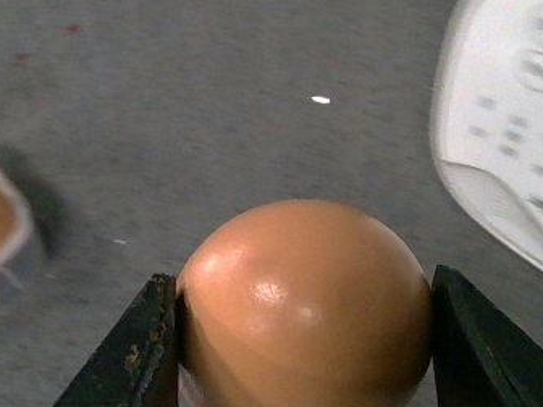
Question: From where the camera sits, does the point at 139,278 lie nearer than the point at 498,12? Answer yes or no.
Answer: no

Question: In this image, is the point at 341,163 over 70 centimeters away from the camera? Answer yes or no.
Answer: no

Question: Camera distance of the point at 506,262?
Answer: 31.9 centimeters

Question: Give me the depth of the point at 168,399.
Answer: 8.8 centimeters

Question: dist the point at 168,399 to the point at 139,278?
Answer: 24.2 centimeters

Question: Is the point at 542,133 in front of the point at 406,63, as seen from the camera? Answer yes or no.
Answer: yes

